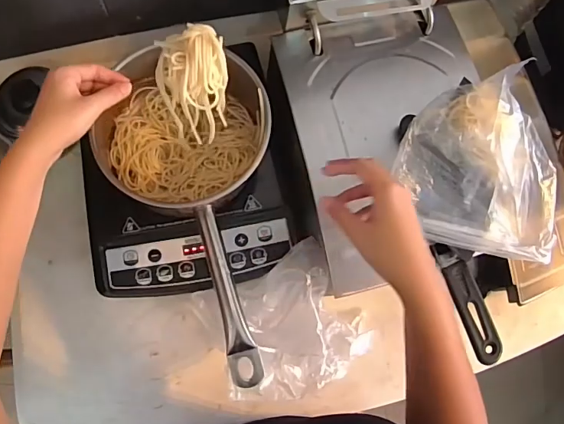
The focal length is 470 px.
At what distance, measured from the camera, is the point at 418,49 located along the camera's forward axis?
590mm

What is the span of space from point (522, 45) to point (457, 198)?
489mm

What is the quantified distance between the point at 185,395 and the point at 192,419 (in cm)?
3.5

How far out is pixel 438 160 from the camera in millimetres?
501

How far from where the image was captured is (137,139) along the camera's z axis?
23.36 inches

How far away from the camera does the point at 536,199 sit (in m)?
0.469

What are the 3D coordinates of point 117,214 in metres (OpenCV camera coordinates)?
(-0.215, 0.006, 0.594)

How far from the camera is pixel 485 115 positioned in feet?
1.633

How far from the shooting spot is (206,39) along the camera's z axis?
401 millimetres

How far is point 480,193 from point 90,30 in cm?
57.1

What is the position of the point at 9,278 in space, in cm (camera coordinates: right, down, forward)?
(-21.6, 6.3, 33.8)

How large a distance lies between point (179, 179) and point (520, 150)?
417mm

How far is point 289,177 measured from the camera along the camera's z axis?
2.041ft

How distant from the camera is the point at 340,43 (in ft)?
1.893

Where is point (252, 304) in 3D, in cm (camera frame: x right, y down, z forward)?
(-3.3, 11.5, 57.9)

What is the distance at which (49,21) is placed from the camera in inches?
22.28
